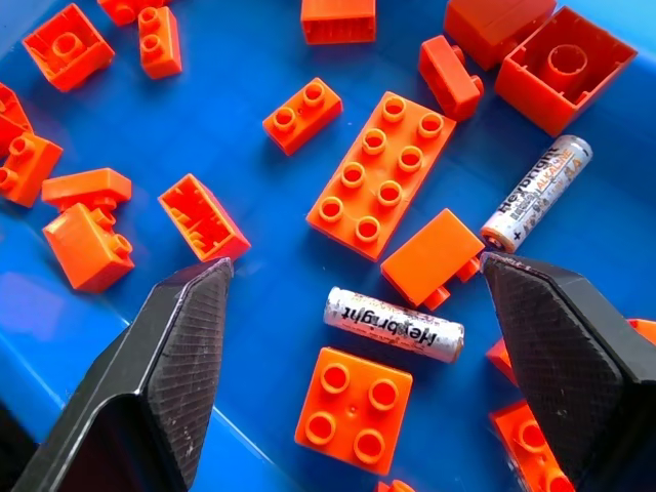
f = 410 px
(1) For pixel column 520, row 168 and pixel column 226, row 74, whose distance to the camera is larger?
Solution: Pixel column 226, row 74.
(2) For pixel column 651, row 168 and pixel column 178, row 436, whose distance to the camera is larger?
Solution: Pixel column 651, row 168.
(3) Roughly how far is pixel column 651, row 168 from pixel column 520, row 168 in the actual scene (cm)?
Solution: 4.4 centimetres.
